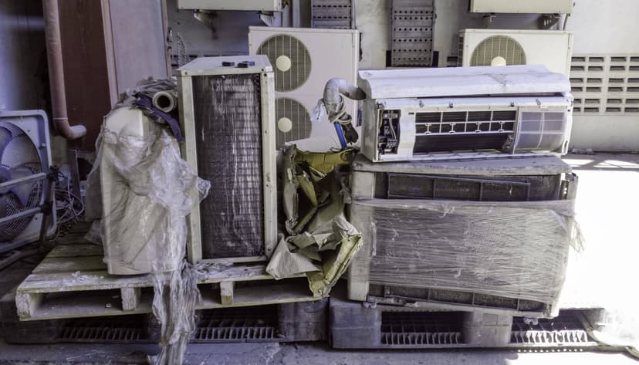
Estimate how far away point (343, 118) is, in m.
2.416
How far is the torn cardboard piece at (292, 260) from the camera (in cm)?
222.3
